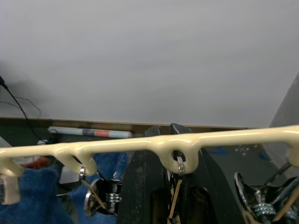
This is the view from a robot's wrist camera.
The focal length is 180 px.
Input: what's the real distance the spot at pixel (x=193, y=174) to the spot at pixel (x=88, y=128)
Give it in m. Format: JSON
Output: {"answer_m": 1.128}
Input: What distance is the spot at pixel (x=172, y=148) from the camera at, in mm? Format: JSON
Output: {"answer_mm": 63}
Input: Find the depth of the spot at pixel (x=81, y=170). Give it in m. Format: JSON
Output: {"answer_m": 0.073}
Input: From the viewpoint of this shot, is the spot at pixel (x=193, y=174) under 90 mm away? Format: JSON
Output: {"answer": true}
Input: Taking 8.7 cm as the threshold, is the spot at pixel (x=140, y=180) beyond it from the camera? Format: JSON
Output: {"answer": false}
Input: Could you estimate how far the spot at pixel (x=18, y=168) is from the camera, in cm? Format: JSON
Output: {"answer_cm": 8.1}
